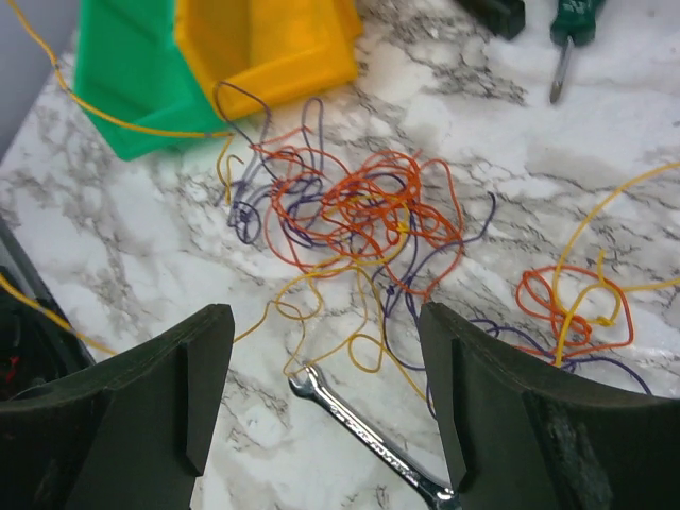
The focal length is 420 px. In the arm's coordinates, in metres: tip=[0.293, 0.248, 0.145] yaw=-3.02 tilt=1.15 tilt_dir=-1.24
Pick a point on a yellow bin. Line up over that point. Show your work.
Yellow bin: at (295, 58)
Going straight down, the gripper lands at: (423, 331)
Offset right in the picture ≈ -0.069 m
Offset up in the picture ≈ 0.192 m
Picture right, in the arm's axes = (cos(yaw), sin(yaw)) = (cos(-3.02), sin(-3.02)) = (-0.993, -0.121)
Picture up, in the arm's axes = (-sin(yaw), cos(yaw)) = (0.121, -0.993)
Move = offset right × picture right + offset up × picture up = -0.069 × (-0.993, -0.121) + 0.192 × (0.121, -0.993) = (0.092, -0.182) m
Target = tip + move = (0.293, 0.248) + (0.092, -0.182) = (0.385, 0.066) m
Length of the move = √(0.092² + (-0.182)²) = 0.204 m
Lined up already (within 0.02 m)? 0.204 ≥ 0.02, so no
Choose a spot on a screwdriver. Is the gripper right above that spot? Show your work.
Screwdriver: at (572, 29)
Going straight down, the gripper lands at: (423, 331)
Offset right in the picture ≈ 0.104 m
Offset up in the picture ≈ 0.169 m
Picture right, in the arm's axes = (cos(yaw), sin(yaw)) = (cos(-3.02), sin(-3.02)) = (-0.993, -0.121)
Picture up, in the arm's axes = (-sin(yaw), cos(yaw)) = (0.121, -0.993)
Move = offset right × picture right + offset up × picture up = 0.104 × (-0.993, -0.121) + 0.169 × (0.121, -0.993) = (-0.083, -0.180) m
Target = tip + move = (0.293, 0.248) + (-0.083, -0.180) = (0.210, 0.068) m
Length of the move = √((-0.083)² + (-0.180)²) = 0.198 m
Lined up (within 0.02 m)? 0.198 ≥ 0.02, so no
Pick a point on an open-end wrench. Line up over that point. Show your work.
Open-end wrench: at (312, 388)
Going straight down, the gripper lands at: (423, 331)
Offset right in the picture ≈ -0.080 m
Offset up in the picture ≈ -0.037 m
Picture right, in the arm's axes = (cos(yaw), sin(yaw)) = (cos(-3.02), sin(-3.02)) = (-0.993, -0.121)
Picture up, in the arm's axes = (-sin(yaw), cos(yaw)) = (0.121, -0.993)
Move = offset right × picture right + offset up × picture up = -0.080 × (-0.993, -0.121) + (-0.037) × (0.121, -0.993) = (0.075, 0.046) m
Target = tip + move = (0.293, 0.248) + (0.075, 0.046) = (0.368, 0.294) m
Length of the move = √(0.075² + 0.046²) = 0.088 m
Lined up already (within 0.02 m)? 0.088 ≥ 0.02, so no
